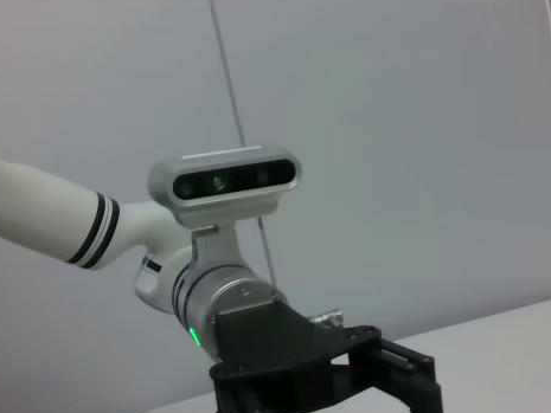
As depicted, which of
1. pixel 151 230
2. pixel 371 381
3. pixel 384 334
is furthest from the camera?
pixel 384 334

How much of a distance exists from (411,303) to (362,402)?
20.2 cm

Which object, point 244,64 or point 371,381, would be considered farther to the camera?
point 244,64

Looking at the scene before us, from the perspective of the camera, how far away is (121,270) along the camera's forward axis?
2.790ft

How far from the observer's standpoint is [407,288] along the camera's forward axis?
0.906 m

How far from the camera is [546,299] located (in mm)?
928

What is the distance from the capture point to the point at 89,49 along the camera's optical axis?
83.0 centimetres

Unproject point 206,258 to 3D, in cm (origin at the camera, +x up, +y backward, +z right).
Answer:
(-3.4, -46.7, -4.4)

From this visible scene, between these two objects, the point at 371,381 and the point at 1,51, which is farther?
the point at 1,51

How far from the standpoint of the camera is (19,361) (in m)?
0.848

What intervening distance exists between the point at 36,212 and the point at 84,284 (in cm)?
35.4

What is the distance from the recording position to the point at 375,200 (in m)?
0.890

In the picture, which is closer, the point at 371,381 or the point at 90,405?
the point at 371,381

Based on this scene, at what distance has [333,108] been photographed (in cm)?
87.1

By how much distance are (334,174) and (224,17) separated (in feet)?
0.756

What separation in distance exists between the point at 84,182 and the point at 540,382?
1.766 feet

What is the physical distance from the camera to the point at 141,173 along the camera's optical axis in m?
0.853

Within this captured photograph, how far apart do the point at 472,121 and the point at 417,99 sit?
0.075 meters

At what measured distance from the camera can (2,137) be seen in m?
0.830

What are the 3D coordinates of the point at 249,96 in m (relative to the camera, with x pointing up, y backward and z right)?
(0.132, -0.857, -0.031)

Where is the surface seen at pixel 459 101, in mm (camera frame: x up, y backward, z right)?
(132, -886, 229)

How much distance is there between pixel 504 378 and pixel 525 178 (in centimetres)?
29.0

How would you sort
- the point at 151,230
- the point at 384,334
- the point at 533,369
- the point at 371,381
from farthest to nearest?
the point at 384,334
the point at 533,369
the point at 151,230
the point at 371,381
